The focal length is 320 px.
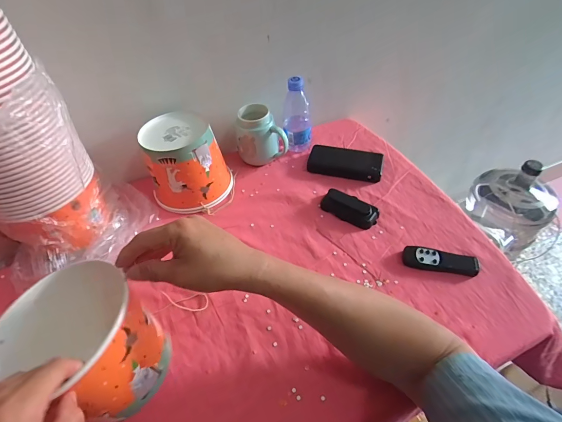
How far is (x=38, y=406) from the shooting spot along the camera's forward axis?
0.252m

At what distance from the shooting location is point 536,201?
123.4cm

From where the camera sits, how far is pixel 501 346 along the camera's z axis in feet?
1.480

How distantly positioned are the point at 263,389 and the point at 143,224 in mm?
354

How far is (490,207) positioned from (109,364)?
4.002ft

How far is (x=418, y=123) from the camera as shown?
1304 millimetres

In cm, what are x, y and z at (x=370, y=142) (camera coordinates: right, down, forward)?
(21.2, -16.2, 76.1)

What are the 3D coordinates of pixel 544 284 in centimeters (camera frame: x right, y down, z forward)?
(114.3, 32.0, 139.8)

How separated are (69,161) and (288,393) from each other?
44.8 centimetres

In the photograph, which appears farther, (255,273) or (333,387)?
(333,387)

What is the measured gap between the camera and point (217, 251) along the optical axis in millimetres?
340

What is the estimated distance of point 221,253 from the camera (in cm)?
34.1

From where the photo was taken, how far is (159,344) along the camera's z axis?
1.345ft

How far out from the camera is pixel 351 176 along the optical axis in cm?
68.9

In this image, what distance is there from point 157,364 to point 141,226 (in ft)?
0.902

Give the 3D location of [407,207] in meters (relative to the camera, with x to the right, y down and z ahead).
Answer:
(0.246, -0.007, 0.625)

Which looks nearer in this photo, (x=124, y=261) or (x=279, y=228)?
(x=124, y=261)

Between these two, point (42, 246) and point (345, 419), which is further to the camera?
point (42, 246)

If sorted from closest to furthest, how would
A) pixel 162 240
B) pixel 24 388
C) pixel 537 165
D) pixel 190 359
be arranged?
pixel 24 388 → pixel 162 240 → pixel 190 359 → pixel 537 165

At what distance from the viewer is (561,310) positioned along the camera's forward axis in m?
1.350

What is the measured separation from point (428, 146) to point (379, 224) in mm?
905

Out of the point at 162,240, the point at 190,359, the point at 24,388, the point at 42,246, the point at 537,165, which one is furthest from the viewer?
the point at 537,165

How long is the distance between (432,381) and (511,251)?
1258 mm
